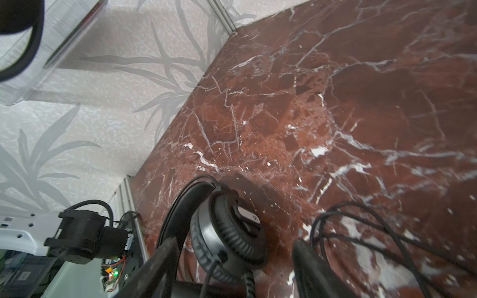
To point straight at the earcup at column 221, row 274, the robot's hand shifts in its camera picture down.
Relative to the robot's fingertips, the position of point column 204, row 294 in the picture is lower.
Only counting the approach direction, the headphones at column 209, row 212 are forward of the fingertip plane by 7.2 centimeters.
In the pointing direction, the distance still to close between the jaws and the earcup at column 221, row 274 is 3.4 centimeters.
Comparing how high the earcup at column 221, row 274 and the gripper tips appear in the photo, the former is lower.
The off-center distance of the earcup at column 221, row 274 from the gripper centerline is 0.9 centimeters to the left.
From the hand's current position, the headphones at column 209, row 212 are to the left.
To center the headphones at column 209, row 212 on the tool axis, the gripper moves 2.3 centimeters to the left and 5.0 centimeters down.
